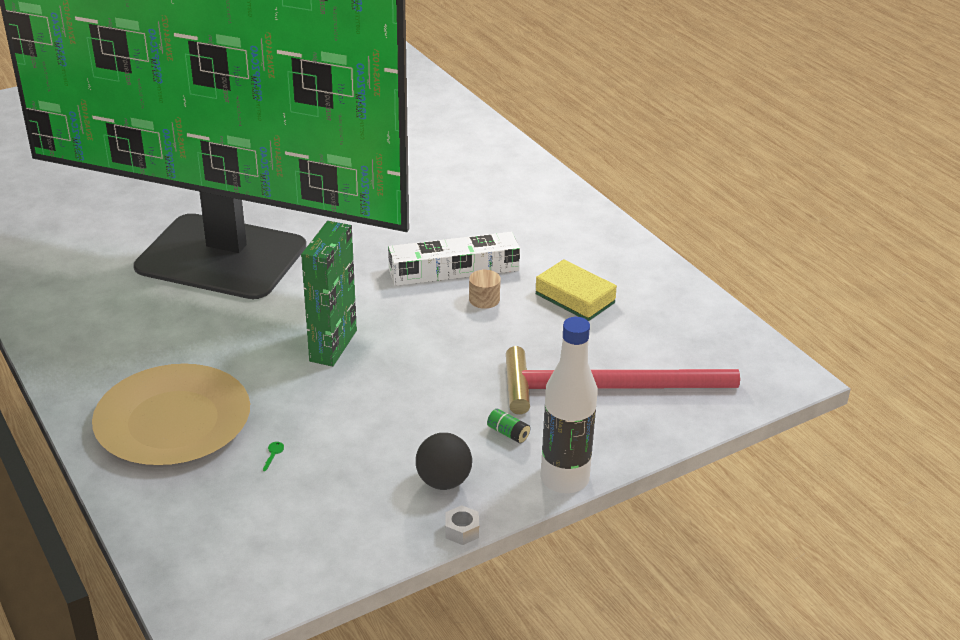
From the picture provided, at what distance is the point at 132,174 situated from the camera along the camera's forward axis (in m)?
1.937

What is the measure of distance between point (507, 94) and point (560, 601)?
193.3 centimetres

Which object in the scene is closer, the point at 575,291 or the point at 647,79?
the point at 575,291

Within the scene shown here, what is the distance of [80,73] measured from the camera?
6.103 ft

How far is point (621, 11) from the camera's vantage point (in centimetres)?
435.4

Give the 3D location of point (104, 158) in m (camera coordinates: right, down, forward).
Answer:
(-0.551, -0.237, 1.936)

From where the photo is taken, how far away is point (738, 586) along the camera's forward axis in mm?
2344

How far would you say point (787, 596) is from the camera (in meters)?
2.328

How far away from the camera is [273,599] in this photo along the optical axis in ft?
4.742

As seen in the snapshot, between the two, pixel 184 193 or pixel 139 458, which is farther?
pixel 184 193

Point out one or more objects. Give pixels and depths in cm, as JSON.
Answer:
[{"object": "ball", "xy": [443, 461], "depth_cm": 154.4}, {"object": "sponge", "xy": [575, 289], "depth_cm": 187.3}]

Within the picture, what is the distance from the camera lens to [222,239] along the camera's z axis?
1.966 meters

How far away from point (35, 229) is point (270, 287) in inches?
16.30

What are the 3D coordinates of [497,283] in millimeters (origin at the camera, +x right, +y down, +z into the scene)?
(25, -52, 1873)

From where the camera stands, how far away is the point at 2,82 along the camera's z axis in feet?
12.682

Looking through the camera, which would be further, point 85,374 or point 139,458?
point 85,374

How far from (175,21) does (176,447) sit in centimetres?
57.0

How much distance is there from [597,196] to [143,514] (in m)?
0.937
